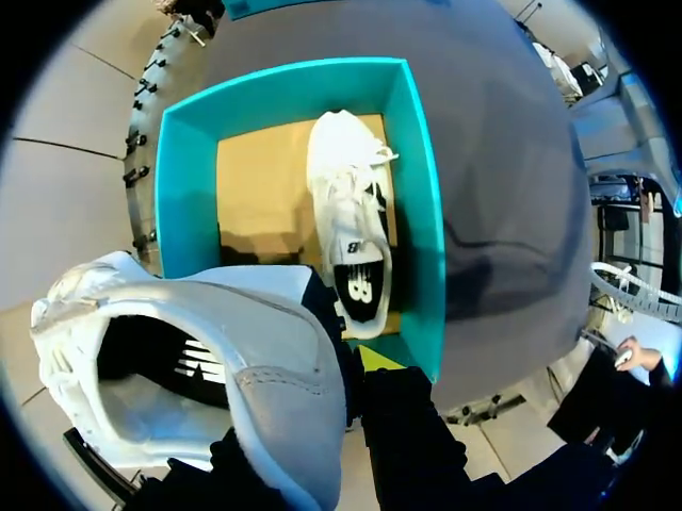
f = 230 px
Along the camera's viewing axis, point x=373, y=163 is 23.8 cm out.
Ranking point x=435, y=345 and point x=371, y=118 by depth, the farther comes out as point x=371, y=118.
Looking at point x=439, y=237 and point x=266, y=138, the one further back is point x=266, y=138.
A string stretched from point x=448, y=171 to point x=373, y=163 would measure 16.5 cm.
Weighing point x=399, y=105 against point x=448, y=171 for camera distance, the nearer is point x=399, y=105.
